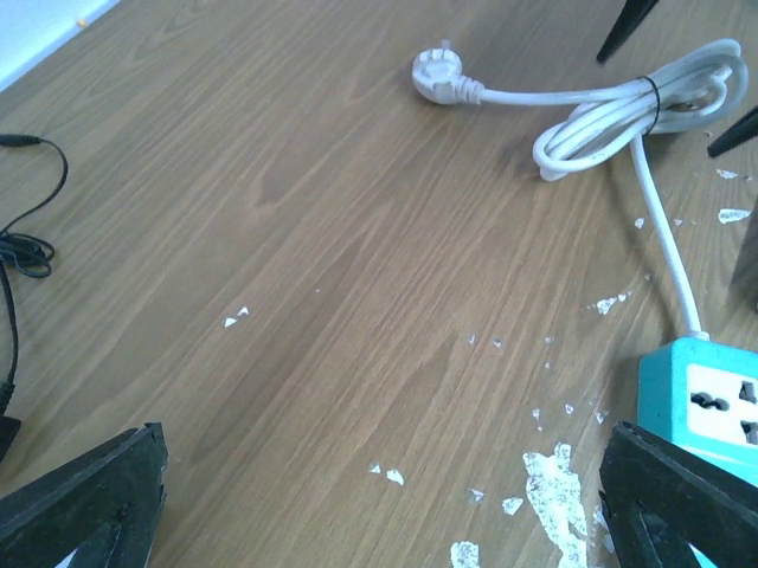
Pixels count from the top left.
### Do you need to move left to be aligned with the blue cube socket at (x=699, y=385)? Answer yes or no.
No.

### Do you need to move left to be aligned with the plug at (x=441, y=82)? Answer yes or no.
No.

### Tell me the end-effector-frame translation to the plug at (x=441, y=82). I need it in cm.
Right 4.3 cm / up 6.3 cm / forward 27.5 cm.

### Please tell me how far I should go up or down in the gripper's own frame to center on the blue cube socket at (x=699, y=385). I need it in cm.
Down 6.4 cm.

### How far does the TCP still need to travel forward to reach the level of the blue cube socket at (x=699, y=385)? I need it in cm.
Approx. 10.8 cm.

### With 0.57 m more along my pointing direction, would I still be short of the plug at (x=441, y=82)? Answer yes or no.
No.

